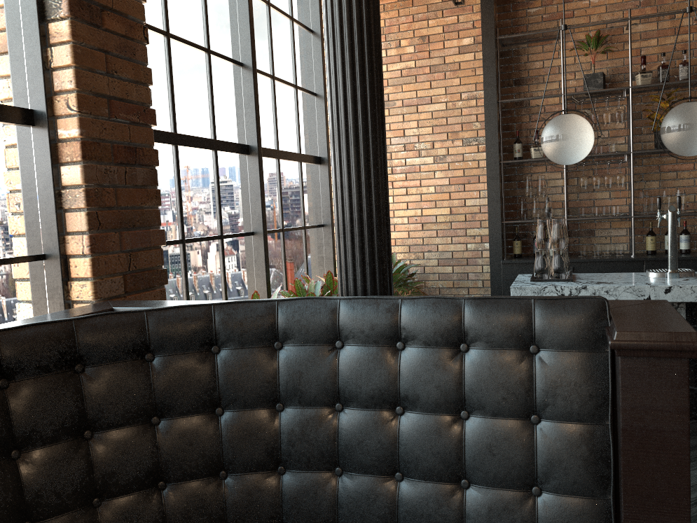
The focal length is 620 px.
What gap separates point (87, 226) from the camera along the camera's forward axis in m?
2.38

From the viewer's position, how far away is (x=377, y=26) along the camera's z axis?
216cm

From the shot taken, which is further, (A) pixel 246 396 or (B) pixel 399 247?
(B) pixel 399 247

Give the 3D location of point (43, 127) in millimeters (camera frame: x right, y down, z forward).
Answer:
(-1165, -512, 2371)

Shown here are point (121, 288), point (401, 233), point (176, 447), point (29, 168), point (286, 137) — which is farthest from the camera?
point (401, 233)

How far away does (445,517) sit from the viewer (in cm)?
160

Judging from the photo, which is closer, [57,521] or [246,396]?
[57,521]

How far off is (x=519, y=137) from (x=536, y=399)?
5043 mm

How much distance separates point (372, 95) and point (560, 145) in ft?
7.58

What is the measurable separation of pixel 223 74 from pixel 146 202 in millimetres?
1349

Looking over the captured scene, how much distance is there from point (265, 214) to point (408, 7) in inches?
124

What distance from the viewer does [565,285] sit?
3977mm

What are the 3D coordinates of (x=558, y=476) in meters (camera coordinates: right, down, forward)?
(0.51, 0.52, 1.52)

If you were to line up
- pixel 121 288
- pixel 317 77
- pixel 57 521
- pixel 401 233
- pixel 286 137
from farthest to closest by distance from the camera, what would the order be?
pixel 401 233 → pixel 317 77 → pixel 286 137 → pixel 121 288 → pixel 57 521

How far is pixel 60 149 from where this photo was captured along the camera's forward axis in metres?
2.39

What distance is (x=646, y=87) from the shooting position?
5572 mm

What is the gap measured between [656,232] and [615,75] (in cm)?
152

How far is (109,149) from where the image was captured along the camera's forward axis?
2504mm

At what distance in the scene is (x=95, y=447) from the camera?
5.31 ft

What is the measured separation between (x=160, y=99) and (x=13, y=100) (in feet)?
3.01

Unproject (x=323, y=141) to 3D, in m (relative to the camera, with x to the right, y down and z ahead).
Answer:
(-0.21, -0.99, 5.11)

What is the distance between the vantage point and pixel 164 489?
1.69 meters

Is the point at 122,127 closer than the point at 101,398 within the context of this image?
No
